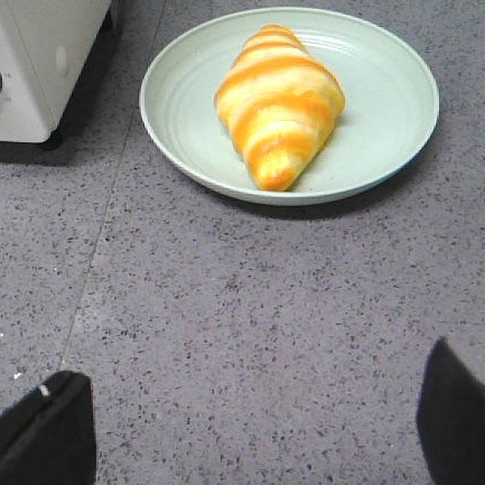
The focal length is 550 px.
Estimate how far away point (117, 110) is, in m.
0.41
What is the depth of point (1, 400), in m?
0.27
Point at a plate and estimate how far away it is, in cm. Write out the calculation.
Position in the image: (388, 120)
Edges: (140, 106), (438, 106)
Size in pixels = 438 − 140 = 298 px
Real size ≈ 19.2 cm
Depth = focal length × real size / size in pixels = 550 × 19.2 / 298 = 35.4 cm
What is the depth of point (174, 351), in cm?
28.8
